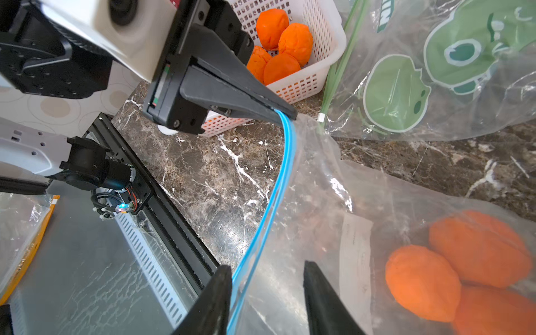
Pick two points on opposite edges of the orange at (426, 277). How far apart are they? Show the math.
Physical span ≈ 6.8 cm
Edge pixels: (409, 310), (439, 255)
Apparent span = √((439 − 409)² + (310 − 255)²) = 63 px
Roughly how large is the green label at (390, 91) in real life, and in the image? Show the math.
Physical span ≈ 9.4 cm
Edge pixels: (365, 86), (427, 100)
Apparent span = √((427 − 365)² + (100 − 86)²) = 64 px
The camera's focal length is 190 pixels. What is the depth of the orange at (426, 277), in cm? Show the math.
Depth = focal length × physical span / apparent span = 190 × 6.8 / 63 = 20.5 cm
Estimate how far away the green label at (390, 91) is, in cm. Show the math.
Depth = focal length × physical span / apparent span = 190 × 9.4 / 64 = 27.9 cm
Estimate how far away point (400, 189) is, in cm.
28.2
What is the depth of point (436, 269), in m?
0.21
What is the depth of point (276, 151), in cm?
37.1
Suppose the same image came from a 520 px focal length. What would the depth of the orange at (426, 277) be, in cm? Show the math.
Depth = focal length × physical span / apparent span = 520 × 6.8 / 63 = 56.1 cm
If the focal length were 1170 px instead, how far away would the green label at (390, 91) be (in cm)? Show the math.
Depth = focal length × physical span / apparent span = 1170 × 9.4 / 64 = 171.8 cm
